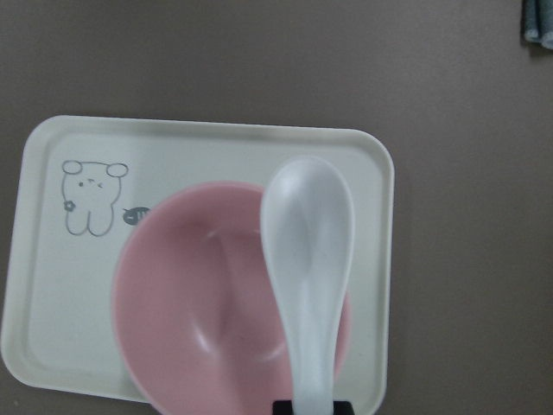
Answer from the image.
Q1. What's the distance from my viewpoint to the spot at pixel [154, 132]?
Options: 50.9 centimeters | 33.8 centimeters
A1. 33.8 centimeters

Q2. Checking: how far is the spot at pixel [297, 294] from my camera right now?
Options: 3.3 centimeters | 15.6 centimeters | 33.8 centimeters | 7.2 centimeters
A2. 15.6 centimeters

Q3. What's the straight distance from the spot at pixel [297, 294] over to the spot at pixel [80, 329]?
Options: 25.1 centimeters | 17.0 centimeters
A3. 25.1 centimeters

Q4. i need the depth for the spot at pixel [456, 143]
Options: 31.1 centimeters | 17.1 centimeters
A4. 31.1 centimeters

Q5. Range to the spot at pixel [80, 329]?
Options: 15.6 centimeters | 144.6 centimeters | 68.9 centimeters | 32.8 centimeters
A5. 32.8 centimeters

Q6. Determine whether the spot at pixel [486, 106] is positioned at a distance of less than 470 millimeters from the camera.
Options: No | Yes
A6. Yes

